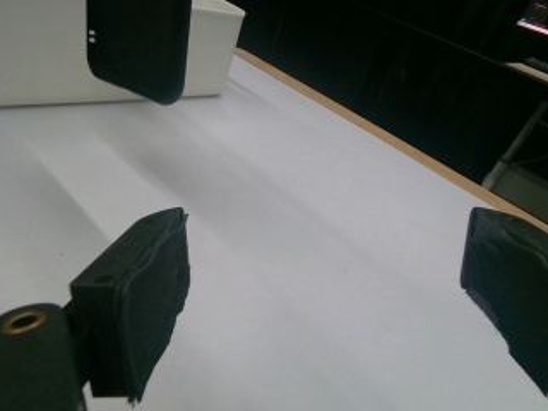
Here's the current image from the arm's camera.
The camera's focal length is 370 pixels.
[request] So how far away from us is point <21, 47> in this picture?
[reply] 28.1 centimeters
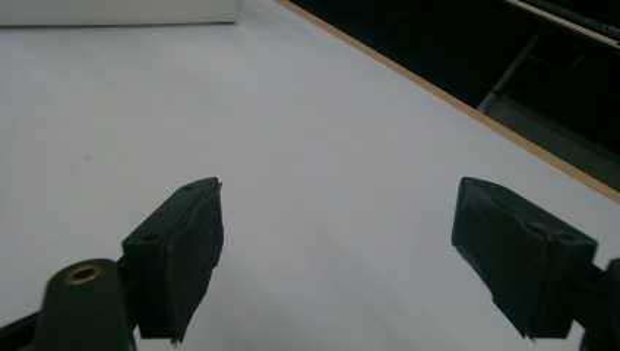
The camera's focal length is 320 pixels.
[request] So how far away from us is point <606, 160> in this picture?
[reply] 135.6 centimeters
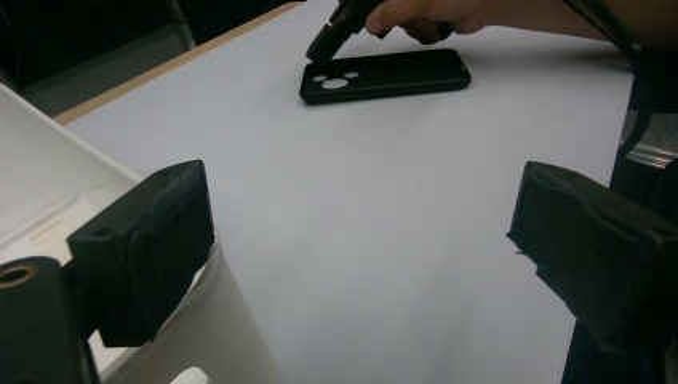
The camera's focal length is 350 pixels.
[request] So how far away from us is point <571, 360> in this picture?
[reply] 15.0 centimeters
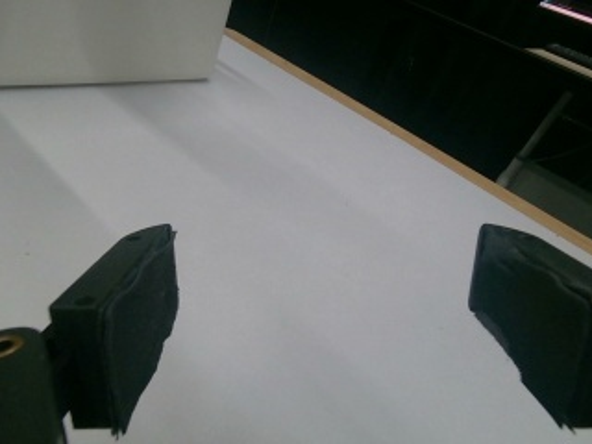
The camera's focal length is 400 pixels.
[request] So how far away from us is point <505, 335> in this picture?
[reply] 8.7 centimeters
